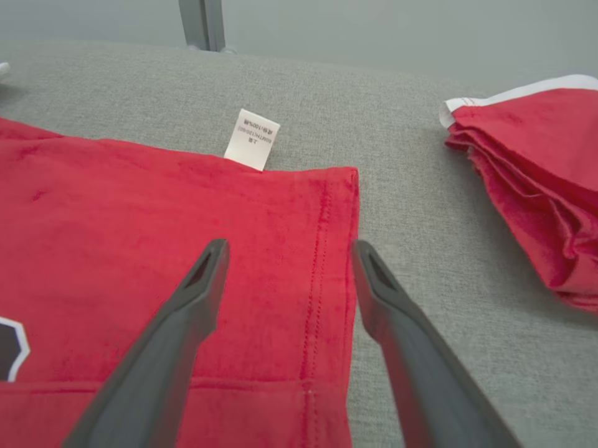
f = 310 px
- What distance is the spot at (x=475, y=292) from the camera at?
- 168 millimeters from the camera.
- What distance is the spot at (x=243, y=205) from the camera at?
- 179 millimeters from the camera.
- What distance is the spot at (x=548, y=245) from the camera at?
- 147 millimeters from the camera.
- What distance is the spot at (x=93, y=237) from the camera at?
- 151 millimeters from the camera.
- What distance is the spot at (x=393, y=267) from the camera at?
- 170 millimeters from the camera.
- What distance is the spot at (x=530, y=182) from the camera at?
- 154 millimeters from the camera.
